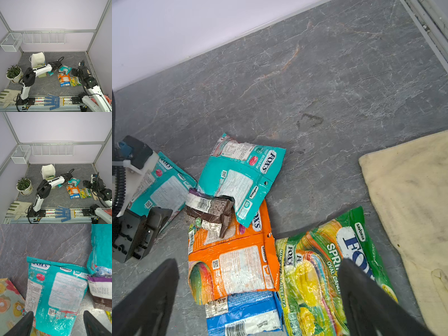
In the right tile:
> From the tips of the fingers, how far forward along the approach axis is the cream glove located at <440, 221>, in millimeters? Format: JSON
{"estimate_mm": 122}
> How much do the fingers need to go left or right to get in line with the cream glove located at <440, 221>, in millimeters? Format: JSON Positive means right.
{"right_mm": 239}
